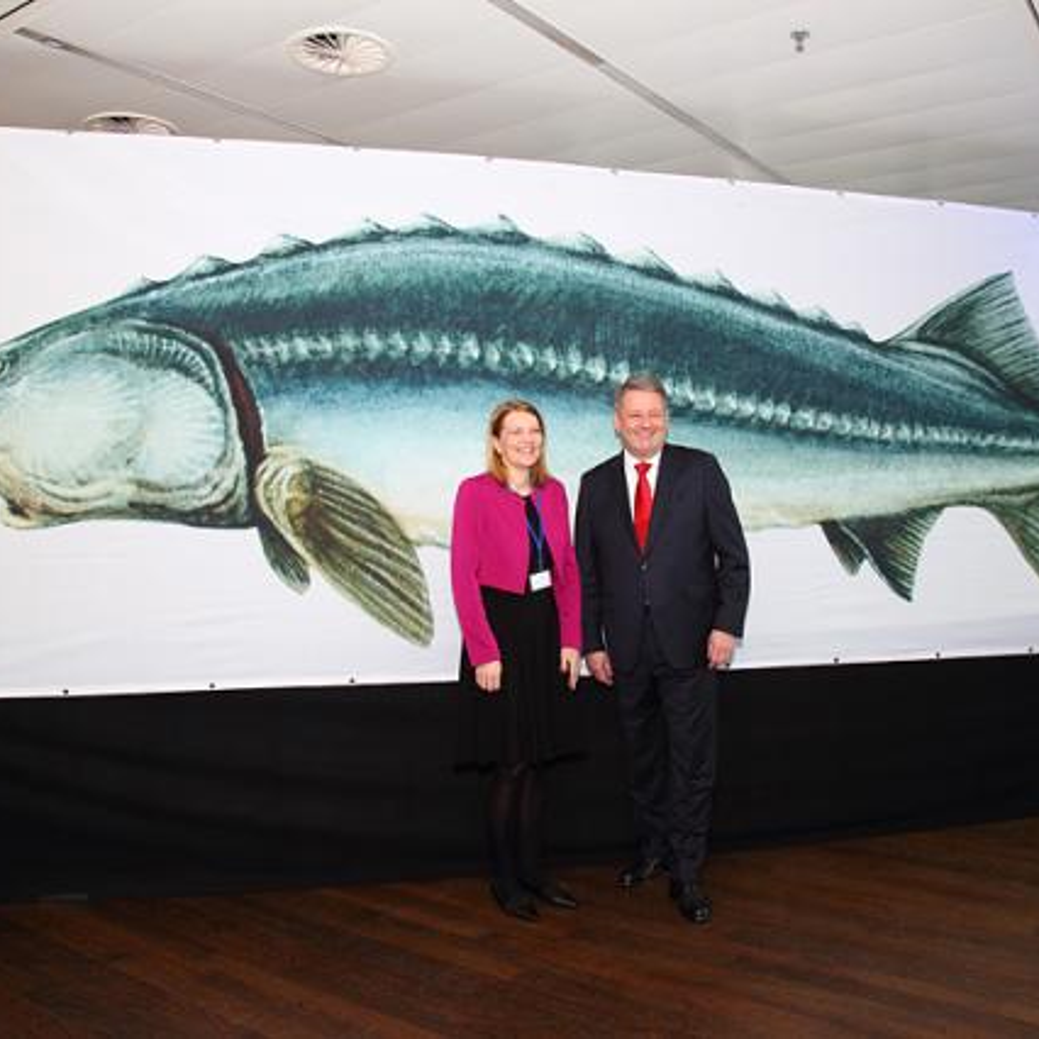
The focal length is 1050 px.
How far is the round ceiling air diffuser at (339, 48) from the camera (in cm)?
331.6
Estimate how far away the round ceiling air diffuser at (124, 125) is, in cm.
397.3
